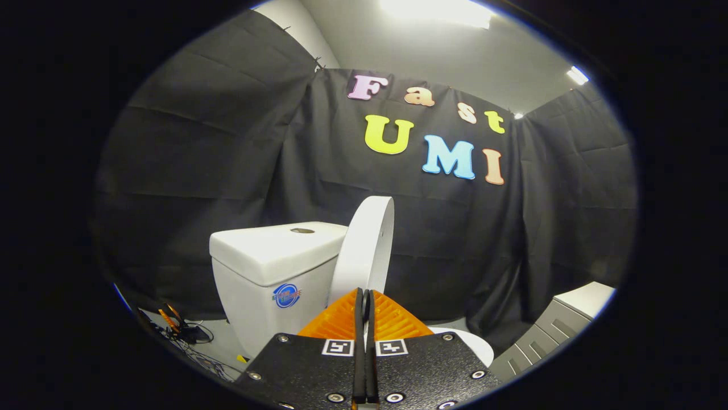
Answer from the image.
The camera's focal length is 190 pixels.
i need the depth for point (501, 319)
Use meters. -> Approx. 0.741 meters
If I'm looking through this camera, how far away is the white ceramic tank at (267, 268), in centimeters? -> Approx. 16.4 centimeters
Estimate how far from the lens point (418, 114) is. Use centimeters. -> Approx. 114.5 centimeters
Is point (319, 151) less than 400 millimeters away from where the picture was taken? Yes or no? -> No
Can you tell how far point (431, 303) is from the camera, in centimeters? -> Approx. 99.2 centimeters
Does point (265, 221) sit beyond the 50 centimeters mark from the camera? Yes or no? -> Yes
